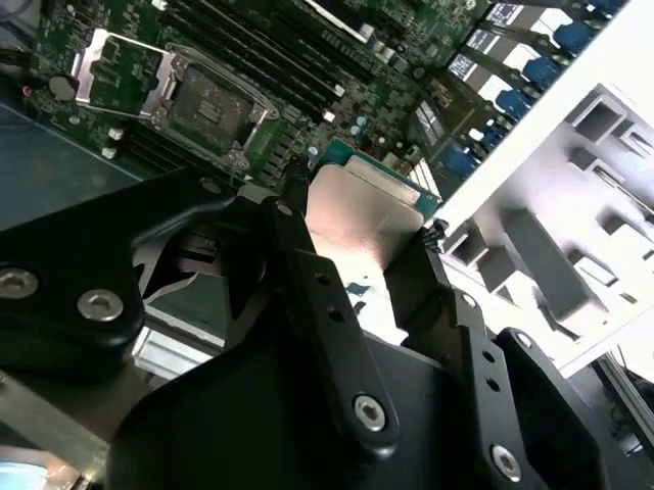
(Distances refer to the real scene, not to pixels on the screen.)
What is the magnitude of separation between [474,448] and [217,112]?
336 millimetres

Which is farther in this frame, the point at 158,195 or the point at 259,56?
the point at 259,56

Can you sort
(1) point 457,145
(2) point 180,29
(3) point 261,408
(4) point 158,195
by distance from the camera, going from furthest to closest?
1. (2) point 180,29
2. (1) point 457,145
3. (4) point 158,195
4. (3) point 261,408

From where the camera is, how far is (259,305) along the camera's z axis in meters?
0.09

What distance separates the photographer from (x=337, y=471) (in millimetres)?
58

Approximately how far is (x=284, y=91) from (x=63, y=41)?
0.18m

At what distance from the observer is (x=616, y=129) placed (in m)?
0.34

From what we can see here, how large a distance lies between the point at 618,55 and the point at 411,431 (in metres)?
0.19

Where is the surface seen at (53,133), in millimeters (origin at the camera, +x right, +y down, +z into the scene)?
(-240, -97, 355)

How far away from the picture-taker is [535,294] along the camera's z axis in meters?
0.45

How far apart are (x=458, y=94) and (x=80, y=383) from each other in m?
0.26

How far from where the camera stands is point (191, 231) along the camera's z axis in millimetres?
99

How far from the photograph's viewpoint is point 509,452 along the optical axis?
0.224 feet

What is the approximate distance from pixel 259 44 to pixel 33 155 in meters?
0.20

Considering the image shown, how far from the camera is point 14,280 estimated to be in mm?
61

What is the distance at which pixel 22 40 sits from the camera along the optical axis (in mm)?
334

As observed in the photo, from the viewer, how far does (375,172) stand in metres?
0.14

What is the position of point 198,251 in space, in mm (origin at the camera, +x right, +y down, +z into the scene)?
(-32, 2, 103)

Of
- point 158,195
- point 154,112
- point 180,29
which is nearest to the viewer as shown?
point 158,195

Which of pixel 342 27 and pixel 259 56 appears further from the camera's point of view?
pixel 259 56

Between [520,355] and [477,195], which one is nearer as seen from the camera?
[520,355]

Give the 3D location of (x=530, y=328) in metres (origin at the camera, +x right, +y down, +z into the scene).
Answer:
(0.250, 0.103, 0.489)

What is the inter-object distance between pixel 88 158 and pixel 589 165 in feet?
1.44
